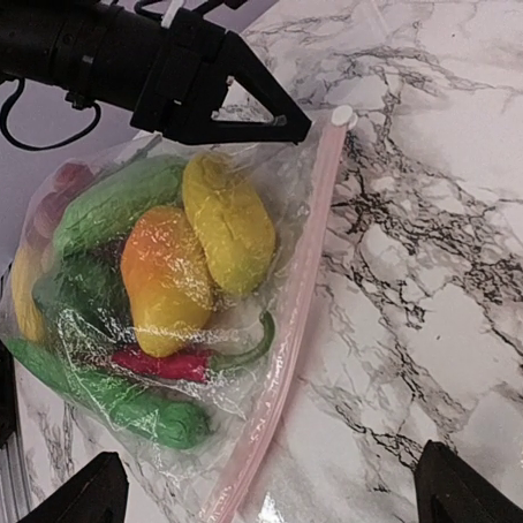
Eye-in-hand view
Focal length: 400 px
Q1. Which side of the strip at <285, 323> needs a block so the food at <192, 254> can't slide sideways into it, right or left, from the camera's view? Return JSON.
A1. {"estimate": "left"}

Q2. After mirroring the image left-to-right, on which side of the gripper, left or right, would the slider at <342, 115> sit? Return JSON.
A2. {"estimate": "left"}

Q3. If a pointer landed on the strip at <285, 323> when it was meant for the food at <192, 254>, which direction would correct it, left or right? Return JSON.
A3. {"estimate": "left"}

